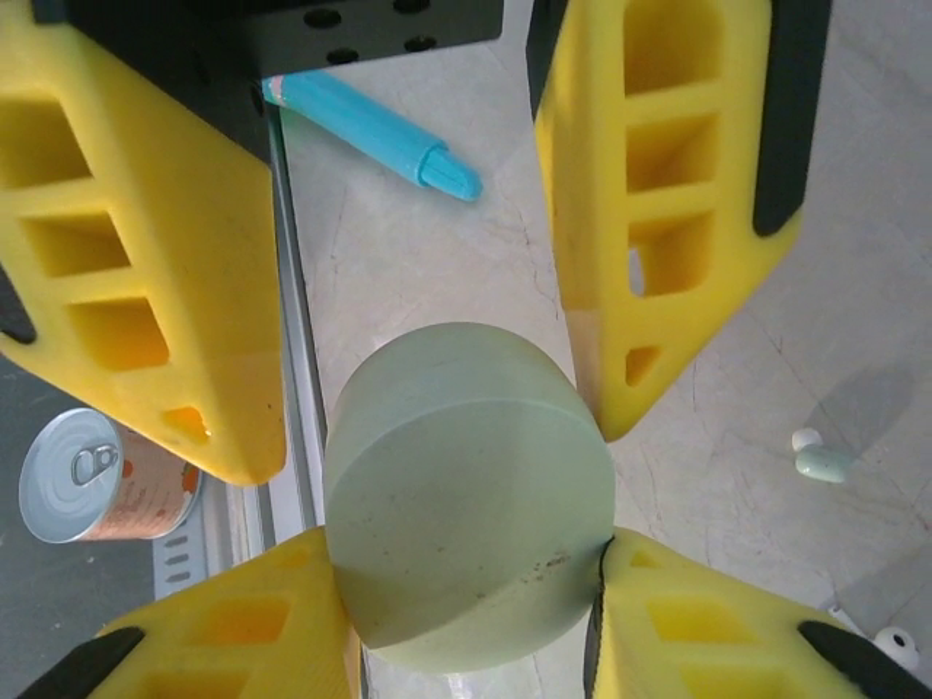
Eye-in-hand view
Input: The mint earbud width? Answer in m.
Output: approximately 0.017 metres
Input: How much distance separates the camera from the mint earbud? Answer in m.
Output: approximately 0.258 metres
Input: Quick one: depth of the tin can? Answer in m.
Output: approximately 0.311 metres
